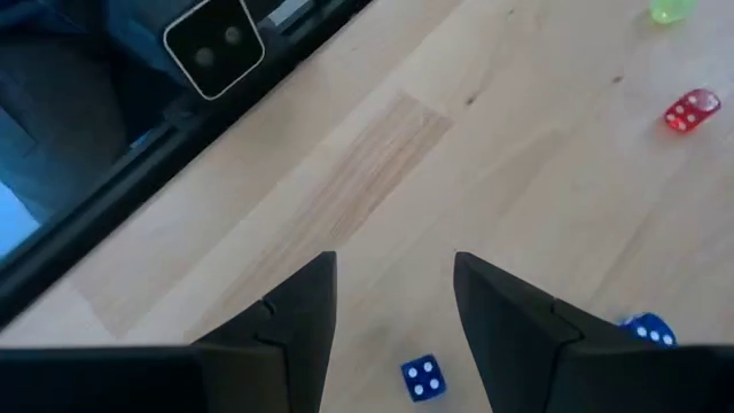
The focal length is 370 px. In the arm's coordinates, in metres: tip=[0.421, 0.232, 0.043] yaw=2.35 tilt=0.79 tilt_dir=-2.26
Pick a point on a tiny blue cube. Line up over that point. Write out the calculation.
Tiny blue cube: pixel (421, 374)
Going straight down, the gripper lands at: (402, 300)
Offset right in the picture ~ 0.006 m
Offset up in the picture ~ -0.028 m
Picture right, in the arm's axes = (cos(yaw), sin(yaw)) = (cos(2.35), sin(2.35)) = (-0.703, 0.711)
Picture up, in the arm's axes = (-sin(yaw), cos(yaw)) = (-0.711, -0.703)
Move = offset right * picture right + offset up * picture up = 0.006 * (-0.703, 0.711) + (-0.028) * (-0.711, -0.703) = (0.016, 0.024) m
New position = tip + move = (0.421, 0.232) + (0.016, 0.024) = (0.437, 0.256) m
Length of the move = sqrt(0.016**2 + 0.024**2) = 0.029 m
Lined up already (within 0.02 m)? 0.029 >= 0.02, so no
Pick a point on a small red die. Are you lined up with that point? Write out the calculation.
Small red die: pixel (700, 103)
Going straight down, the gripper lands at: (402, 300)
Offset right in the picture ~ 0.137 m
Offset up in the picture ~ 0.083 m
Picture right, in the arm's axes = (cos(yaw), sin(yaw)) = (cos(2.35), sin(2.35)) = (-0.703, 0.711)
Picture up, in the arm's axes = (-sin(yaw), cos(yaw)) = (-0.711, -0.703)
Move = offset right * picture right + offset up * picture up = 0.137 * (-0.703, 0.711) + 0.083 * (-0.711, -0.703) = (-0.155, 0.039) m
New position = tip + move = (0.421, 0.232) + (-0.155, 0.039) = (0.266, 0.271) m
Length of the move = sqrt((-0.155)**2 + 0.039**2) = 0.160 m
Lined up (within 0.02 m)? 0.160 >= 0.02, so no
